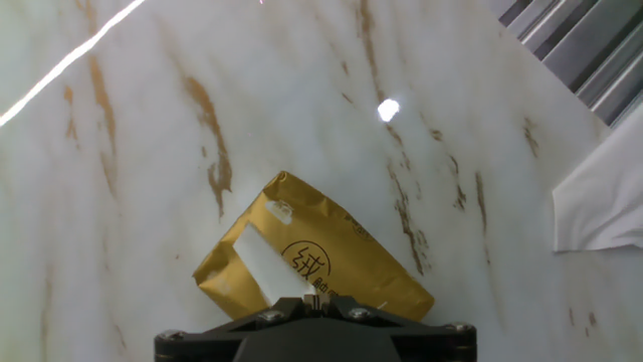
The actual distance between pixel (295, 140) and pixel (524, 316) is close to 0.209 m.
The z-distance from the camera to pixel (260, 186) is 0.326 m.
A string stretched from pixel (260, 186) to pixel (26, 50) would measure 0.193 m.
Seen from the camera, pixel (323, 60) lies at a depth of 0.340 m.
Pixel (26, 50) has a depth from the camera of 0.325 m.
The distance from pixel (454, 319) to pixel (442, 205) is 0.081 m.
